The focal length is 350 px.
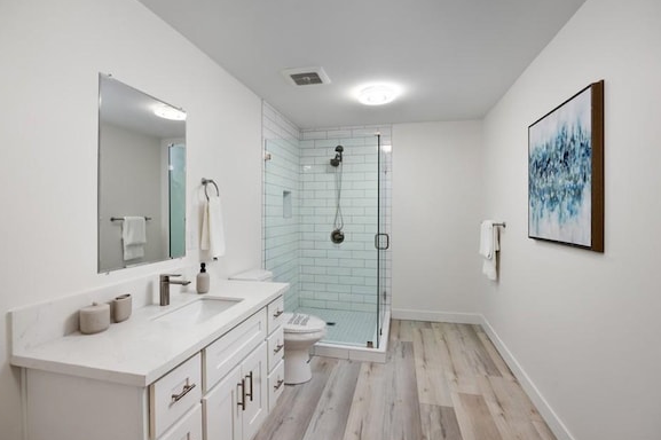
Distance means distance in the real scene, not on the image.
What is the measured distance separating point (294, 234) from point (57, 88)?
2.58m

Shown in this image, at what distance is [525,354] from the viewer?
2645 millimetres

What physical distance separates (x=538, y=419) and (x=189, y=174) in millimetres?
2698

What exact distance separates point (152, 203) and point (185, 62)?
910mm

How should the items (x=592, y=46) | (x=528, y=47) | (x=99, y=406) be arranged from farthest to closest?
(x=528, y=47) > (x=592, y=46) > (x=99, y=406)

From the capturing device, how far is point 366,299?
362 centimetres

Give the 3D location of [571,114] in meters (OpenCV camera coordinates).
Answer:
(1.30, -0.57, 1.92)

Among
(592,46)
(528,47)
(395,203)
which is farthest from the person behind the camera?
(395,203)

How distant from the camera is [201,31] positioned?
2.04 m

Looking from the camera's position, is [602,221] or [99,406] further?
[602,221]

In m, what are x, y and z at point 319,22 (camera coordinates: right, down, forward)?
(-0.07, -1.11, 1.94)

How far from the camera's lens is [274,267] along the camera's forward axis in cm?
346

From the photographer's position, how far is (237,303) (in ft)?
6.58

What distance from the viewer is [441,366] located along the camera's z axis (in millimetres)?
3016

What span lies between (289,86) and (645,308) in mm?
2647

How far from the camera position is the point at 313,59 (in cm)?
241

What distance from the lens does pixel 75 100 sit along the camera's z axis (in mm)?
1429

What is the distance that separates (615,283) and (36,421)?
2.36 m

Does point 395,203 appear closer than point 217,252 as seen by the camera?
No

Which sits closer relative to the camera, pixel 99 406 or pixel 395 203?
pixel 99 406

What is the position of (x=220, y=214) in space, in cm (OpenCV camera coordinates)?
(-76, -4, 239)

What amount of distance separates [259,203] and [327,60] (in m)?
1.41

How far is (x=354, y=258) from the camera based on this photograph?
360 centimetres
